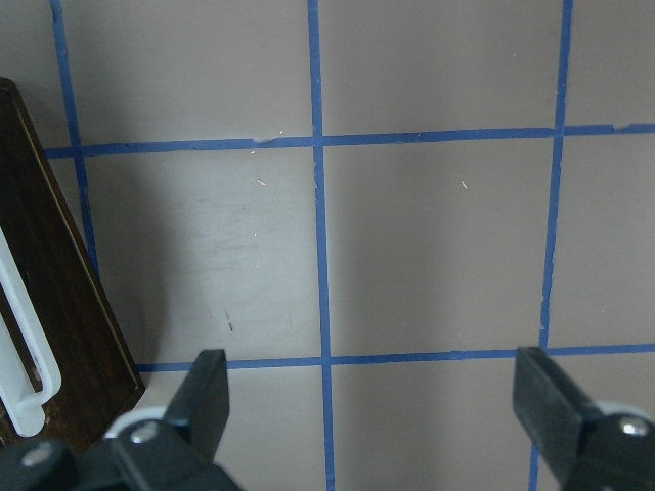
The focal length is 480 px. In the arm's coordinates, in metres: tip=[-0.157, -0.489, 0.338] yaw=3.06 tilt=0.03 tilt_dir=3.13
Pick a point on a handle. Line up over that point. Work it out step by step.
Handle: pixel (24, 403)
Spot straight below the gripper: (345, 215)
Error right in the picture: about -0.240 m
Error up in the picture: about -0.111 m
Picture right, in the arm's axes = (cos(yaw), sin(yaw)) = (cos(3.06), sin(3.06)) = (-0.997, 0.082)
Picture up, in the arm's axes = (-sin(yaw), cos(yaw)) = (-0.082, -0.997)
Move = error right * picture right + error up * picture up = -0.240 * (-0.997, 0.082) + (-0.111) * (-0.082, -0.997) = (0.248, 0.091) m
Goal = tip + move = (-0.157, -0.489) + (0.248, 0.091) = (0.091, -0.398) m
Length of the move = sqrt(0.248^2 + 0.091^2) = 0.264 m
Lined up to begin with (within 0.02 m)? 0.264 >= 0.02, so no
